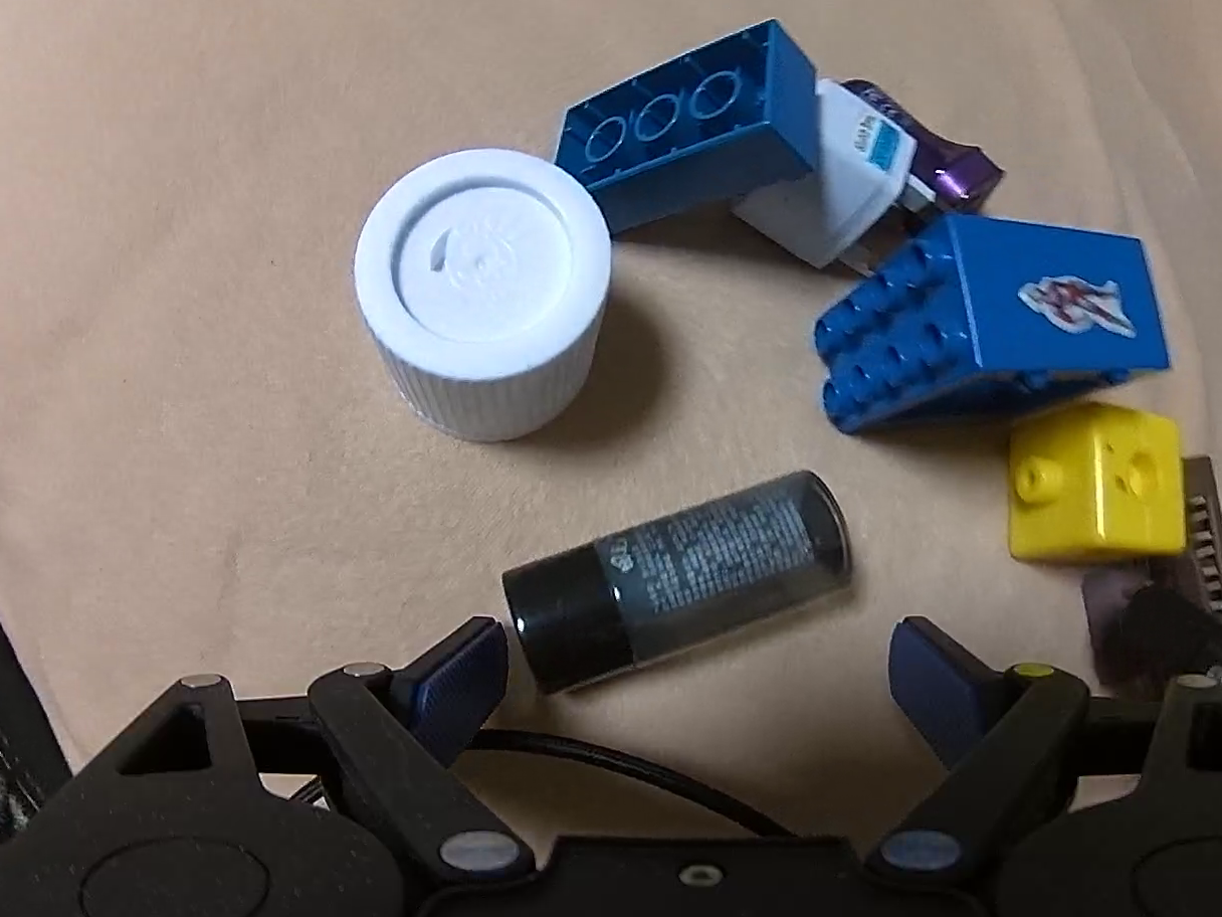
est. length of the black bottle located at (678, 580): 2.7 inches.
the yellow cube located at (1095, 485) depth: 6.3 inches.
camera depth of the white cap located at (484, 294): 5.0 inches.
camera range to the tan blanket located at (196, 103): 6.6 inches.
